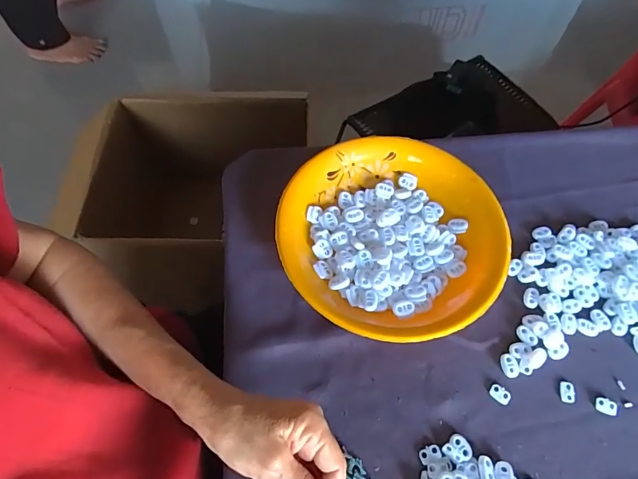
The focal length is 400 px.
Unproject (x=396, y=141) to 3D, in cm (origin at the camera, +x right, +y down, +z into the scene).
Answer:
(9.5, -12.0, 48.6)

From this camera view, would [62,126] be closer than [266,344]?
No

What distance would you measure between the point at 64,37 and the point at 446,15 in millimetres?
2018

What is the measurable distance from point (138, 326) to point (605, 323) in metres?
0.45

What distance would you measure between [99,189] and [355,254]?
104.3 cm

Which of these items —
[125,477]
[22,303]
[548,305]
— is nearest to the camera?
[22,303]

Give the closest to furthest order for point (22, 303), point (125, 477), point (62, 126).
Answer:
point (22, 303)
point (125, 477)
point (62, 126)

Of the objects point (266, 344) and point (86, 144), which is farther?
point (86, 144)

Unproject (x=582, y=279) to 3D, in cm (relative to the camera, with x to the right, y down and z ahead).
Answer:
(29.2, 4.4, 42.8)

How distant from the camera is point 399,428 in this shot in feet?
1.19

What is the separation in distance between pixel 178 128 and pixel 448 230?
719 mm

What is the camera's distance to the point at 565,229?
45.6 cm

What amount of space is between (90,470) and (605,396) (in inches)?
17.32

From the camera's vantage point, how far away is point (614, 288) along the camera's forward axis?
16.51 inches

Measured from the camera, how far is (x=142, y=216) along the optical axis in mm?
1226

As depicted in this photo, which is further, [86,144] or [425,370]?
[86,144]

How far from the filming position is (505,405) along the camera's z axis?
0.37 meters

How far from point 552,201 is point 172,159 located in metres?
0.96

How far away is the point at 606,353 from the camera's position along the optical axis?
396mm

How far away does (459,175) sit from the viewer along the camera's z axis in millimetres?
463

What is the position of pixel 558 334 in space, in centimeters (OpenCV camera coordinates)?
(24.8, 9.8, 40.0)

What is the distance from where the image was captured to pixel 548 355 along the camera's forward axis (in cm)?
39.2

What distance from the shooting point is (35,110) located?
61.74 inches
